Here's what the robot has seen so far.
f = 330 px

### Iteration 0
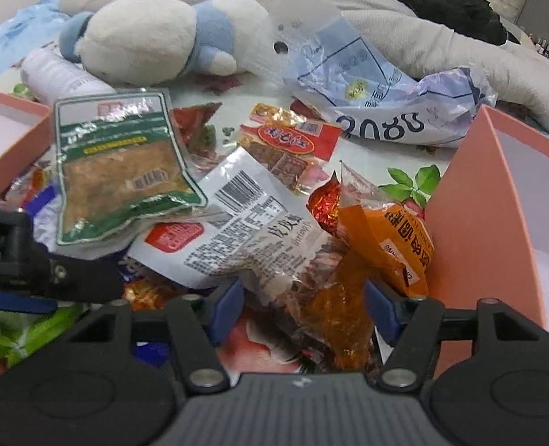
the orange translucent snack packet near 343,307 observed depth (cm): 16.9

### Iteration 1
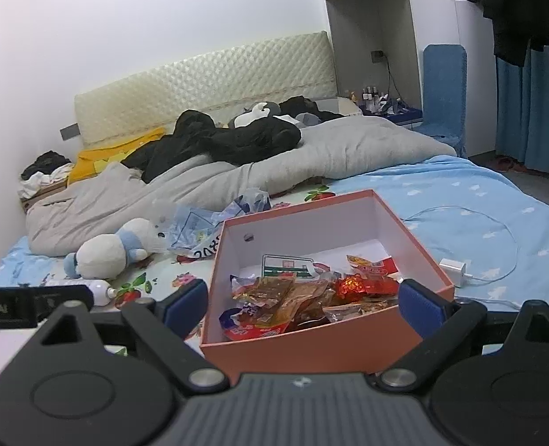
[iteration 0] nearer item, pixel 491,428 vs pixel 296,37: pixel 491,428
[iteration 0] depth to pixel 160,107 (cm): 26.1
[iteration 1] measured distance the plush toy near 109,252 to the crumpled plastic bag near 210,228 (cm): 26.4
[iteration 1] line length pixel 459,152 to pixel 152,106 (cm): 193.8
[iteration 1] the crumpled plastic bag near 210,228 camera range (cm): 81.7
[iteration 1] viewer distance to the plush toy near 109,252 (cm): 70.1
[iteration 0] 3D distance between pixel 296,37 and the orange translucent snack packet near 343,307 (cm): 32.6
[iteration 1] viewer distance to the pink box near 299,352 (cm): 35.5
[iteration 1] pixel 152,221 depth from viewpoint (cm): 81.8
